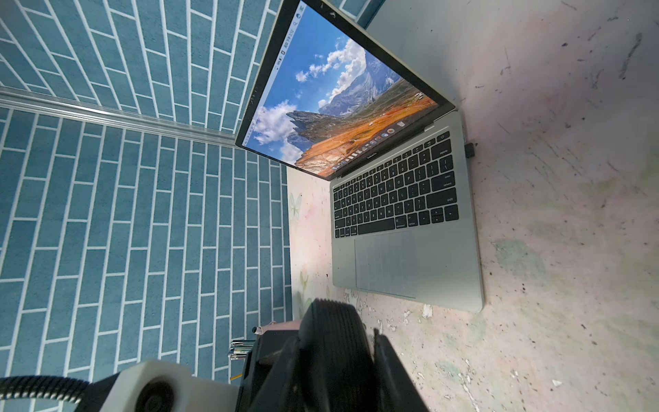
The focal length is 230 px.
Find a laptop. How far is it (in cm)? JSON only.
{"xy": [346, 117], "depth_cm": 31.0}
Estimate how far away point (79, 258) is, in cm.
54.5
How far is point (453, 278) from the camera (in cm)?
26.7
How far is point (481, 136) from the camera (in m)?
0.26
